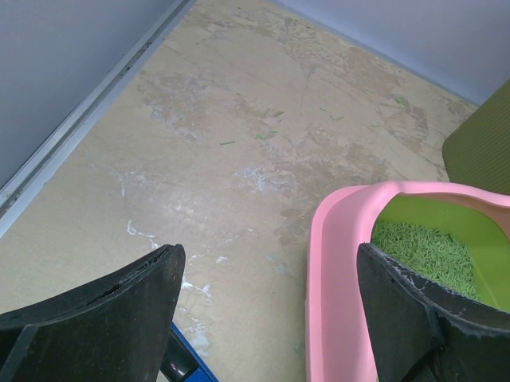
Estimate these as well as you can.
**Question:** Is the litter box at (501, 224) at a distance of less than 200 mm from the tips of the gripper fingers? True or false?
**Answer:** False.

